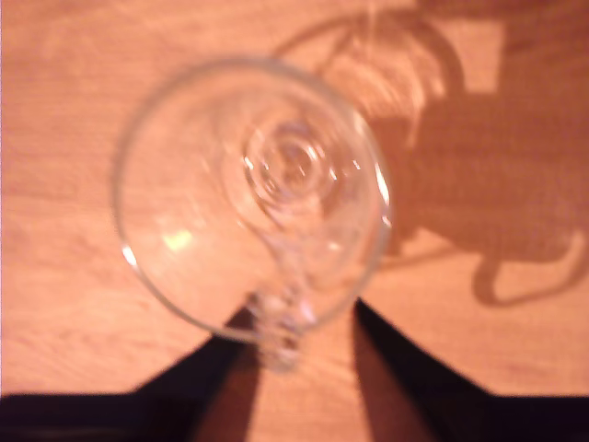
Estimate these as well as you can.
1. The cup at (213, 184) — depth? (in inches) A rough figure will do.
The camera is 8 inches from the cup at (213, 184).
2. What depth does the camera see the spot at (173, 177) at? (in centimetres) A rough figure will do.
21 centimetres.
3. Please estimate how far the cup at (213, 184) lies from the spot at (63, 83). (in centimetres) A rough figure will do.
I get 9 centimetres.
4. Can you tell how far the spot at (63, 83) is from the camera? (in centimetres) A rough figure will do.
20 centimetres.
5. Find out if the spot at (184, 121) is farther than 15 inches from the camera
no
